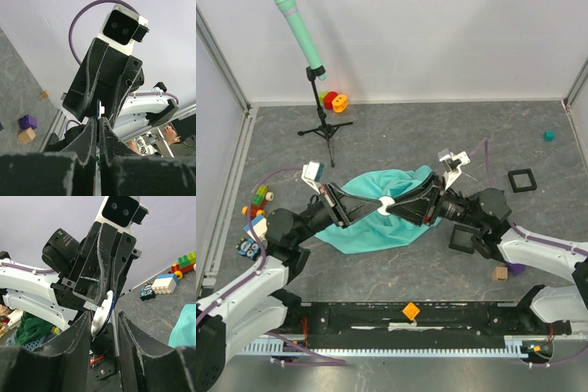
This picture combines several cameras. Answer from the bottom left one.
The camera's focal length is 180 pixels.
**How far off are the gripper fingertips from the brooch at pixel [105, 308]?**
Roughly 0.3 in.

